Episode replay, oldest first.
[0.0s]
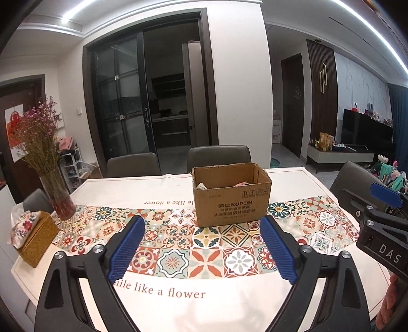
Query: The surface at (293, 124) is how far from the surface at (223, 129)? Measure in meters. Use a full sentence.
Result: Measured point to point, the surface at (223, 129) and the surface at (293, 124) are 2.26 m apart.
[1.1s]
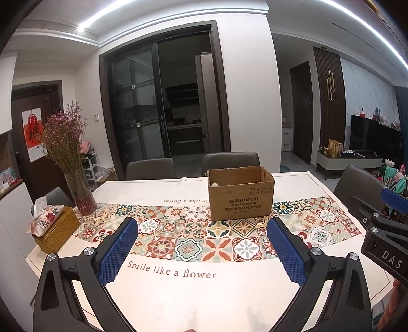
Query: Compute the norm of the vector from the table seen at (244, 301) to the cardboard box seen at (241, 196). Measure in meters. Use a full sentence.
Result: The distance from the table seen at (244, 301) to the cardboard box seen at (241, 196) is 0.34 m.
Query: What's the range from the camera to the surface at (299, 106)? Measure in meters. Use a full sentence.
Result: Measured from the camera, the surface at (299, 106) is 2.81 m away.
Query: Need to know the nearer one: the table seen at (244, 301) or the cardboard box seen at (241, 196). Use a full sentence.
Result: Of the table seen at (244, 301) and the cardboard box seen at (241, 196), the camera is closer to the table.
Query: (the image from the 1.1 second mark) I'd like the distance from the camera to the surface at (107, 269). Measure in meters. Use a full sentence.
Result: The surface at (107, 269) lies at roughly 0.06 m from the camera.
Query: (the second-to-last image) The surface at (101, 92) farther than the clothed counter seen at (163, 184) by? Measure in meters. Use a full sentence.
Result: Along the optical axis, the surface at (101, 92) is offset behind the clothed counter seen at (163, 184) by 0.68 m.
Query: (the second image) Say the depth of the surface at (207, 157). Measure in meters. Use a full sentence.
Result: Seen from the camera, the surface at (207, 157) lies at a depth of 1.01 m.
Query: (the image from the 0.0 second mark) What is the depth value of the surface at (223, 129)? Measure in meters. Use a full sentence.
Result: Looking through the camera, the surface at (223, 129) is about 1.56 m away.
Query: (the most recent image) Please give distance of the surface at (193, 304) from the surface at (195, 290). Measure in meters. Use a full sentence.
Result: The segment joining the surface at (193, 304) and the surface at (195, 290) has a length of 0.04 m.
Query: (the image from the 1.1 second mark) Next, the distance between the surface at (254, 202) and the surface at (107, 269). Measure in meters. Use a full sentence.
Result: The segment joining the surface at (254, 202) and the surface at (107, 269) has a length of 0.53 m.
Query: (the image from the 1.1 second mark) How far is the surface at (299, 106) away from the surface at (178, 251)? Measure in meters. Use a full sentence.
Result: The straight-line distance between the surface at (299, 106) and the surface at (178, 251) is 3.73 m.
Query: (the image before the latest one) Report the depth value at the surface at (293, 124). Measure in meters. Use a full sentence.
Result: The surface at (293, 124) appears at a camera distance of 2.86 m.
